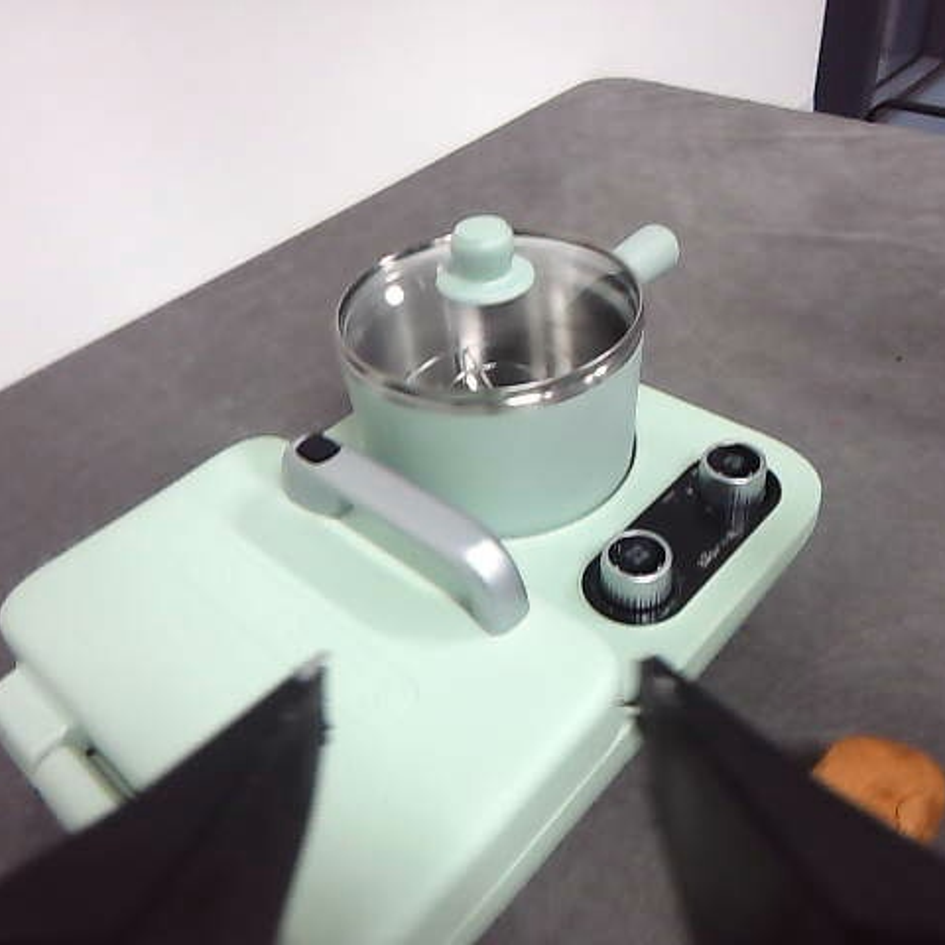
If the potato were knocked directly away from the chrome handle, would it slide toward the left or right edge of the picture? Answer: right
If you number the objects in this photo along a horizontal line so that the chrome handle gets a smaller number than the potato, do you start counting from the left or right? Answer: left
